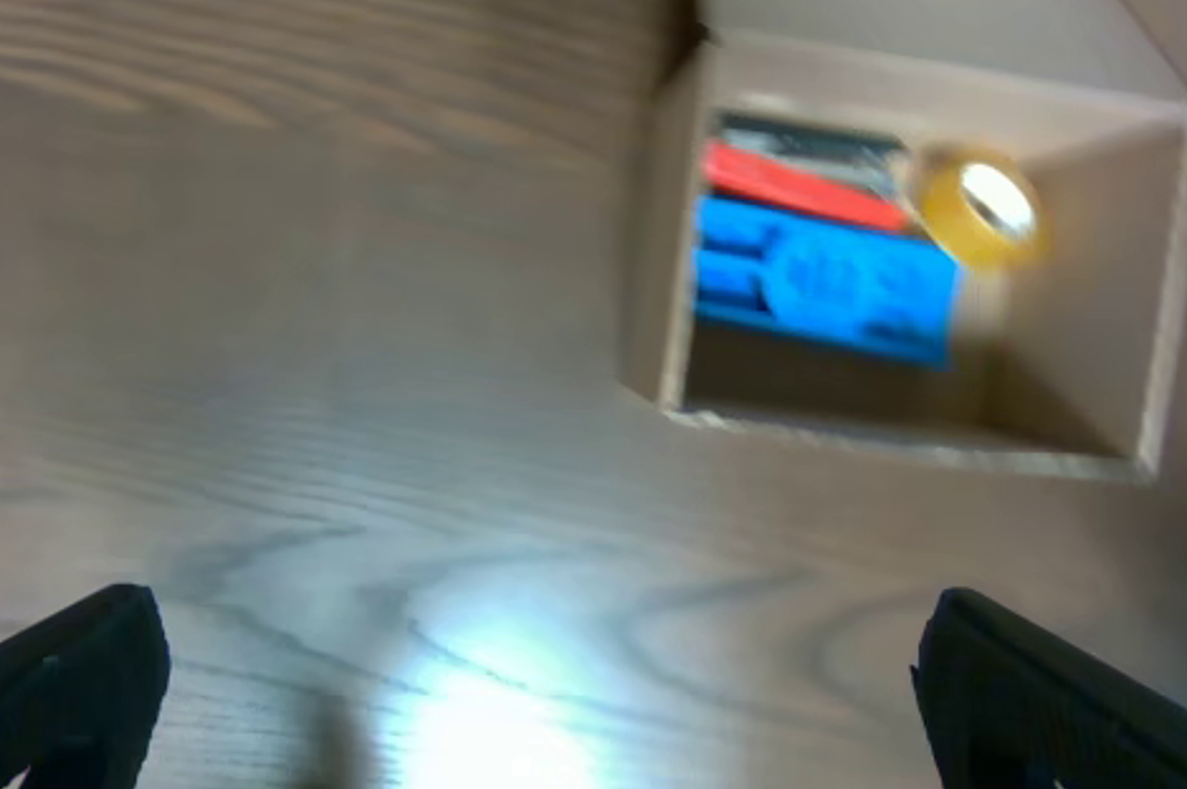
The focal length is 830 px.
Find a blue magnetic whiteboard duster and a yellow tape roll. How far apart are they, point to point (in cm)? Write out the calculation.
Blue magnetic whiteboard duster: at (813, 279), depth ≈ 37.1 cm
Yellow tape roll: at (975, 198), depth ≈ 37.9 cm
Difference in the image plane ≈ 8.7 cm
Depth difference = 37.9 - 37.1 = 0.8 cm
Distance = sqrt(difference in the image plane^2 + depth difference^2) = sqrt(8.7^2 + 0.8^2) = 8.7 cm
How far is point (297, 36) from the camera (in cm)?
38.0
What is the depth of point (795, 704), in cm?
40.8
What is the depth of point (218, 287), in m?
0.383
